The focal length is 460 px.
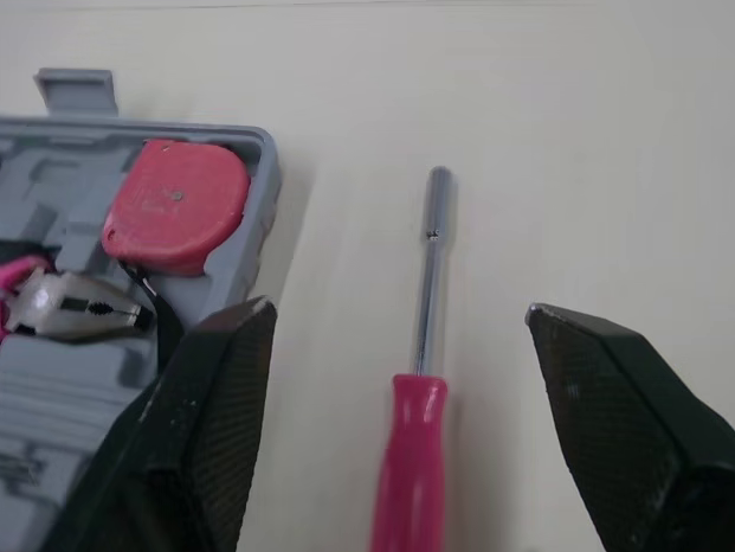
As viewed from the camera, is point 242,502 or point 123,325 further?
point 123,325

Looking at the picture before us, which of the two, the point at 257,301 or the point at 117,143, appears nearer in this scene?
the point at 257,301

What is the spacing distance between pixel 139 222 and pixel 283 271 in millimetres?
60

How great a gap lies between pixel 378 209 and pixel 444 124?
0.052 m

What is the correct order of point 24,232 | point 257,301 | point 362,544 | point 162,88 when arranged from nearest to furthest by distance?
1. point 257,301
2. point 362,544
3. point 24,232
4. point 162,88

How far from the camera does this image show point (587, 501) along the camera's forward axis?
0.077 metres

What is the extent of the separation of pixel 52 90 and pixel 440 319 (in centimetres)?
19.9

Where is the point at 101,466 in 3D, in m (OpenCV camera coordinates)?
(-0.033, 0.024, 0.057)

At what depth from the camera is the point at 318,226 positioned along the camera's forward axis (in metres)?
0.189

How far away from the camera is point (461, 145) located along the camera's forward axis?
7.81 inches

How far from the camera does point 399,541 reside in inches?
5.04

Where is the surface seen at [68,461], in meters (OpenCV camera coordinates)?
(-0.097, 0.060, 0.148)

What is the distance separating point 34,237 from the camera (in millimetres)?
194

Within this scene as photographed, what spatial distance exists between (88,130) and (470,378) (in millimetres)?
200

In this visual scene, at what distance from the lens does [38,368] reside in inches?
6.44

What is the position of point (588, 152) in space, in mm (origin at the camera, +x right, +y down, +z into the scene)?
(90, -51, 188)

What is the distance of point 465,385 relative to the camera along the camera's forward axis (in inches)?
6.02

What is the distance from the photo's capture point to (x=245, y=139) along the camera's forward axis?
196 millimetres

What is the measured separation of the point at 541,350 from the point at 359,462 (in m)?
0.076

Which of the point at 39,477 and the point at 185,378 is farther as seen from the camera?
the point at 39,477

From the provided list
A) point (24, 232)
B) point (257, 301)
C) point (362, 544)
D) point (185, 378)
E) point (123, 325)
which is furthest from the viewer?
point (24, 232)

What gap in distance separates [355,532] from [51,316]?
0.134 metres

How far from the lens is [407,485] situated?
5.28 inches
